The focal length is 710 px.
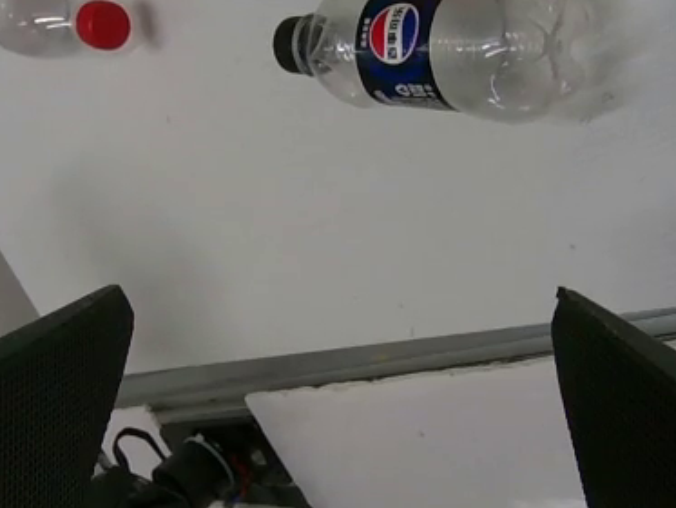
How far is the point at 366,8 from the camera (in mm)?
307

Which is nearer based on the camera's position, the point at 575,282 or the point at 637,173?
the point at 637,173

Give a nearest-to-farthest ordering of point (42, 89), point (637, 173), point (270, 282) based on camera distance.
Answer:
point (637, 173), point (270, 282), point (42, 89)

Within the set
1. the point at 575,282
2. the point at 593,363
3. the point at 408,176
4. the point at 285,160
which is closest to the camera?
the point at 593,363

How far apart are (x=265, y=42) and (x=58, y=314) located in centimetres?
32.9

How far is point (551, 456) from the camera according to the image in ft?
1.405

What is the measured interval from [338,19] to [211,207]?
0.252 m

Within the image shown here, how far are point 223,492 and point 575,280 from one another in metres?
0.457

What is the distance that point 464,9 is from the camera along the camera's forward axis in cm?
27.5

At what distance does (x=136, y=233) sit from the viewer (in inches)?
24.99

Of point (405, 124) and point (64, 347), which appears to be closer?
point (64, 347)

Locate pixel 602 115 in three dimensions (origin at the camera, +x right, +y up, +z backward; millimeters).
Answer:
(119, 62, -311)

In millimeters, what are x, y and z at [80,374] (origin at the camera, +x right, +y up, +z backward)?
(-45, -21, -128)

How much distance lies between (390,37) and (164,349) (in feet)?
1.612

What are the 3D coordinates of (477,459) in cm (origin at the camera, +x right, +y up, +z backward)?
(9.3, -13.6, -47.3)

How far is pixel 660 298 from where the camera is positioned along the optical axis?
0.336 metres

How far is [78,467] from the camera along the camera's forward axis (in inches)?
5.01

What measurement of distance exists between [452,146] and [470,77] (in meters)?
0.093

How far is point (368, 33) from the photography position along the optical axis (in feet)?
0.996

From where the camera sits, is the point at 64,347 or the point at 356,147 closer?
the point at 64,347

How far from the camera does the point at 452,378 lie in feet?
1.482

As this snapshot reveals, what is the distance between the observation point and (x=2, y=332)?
0.933 meters

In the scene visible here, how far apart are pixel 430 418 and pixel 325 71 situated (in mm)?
257
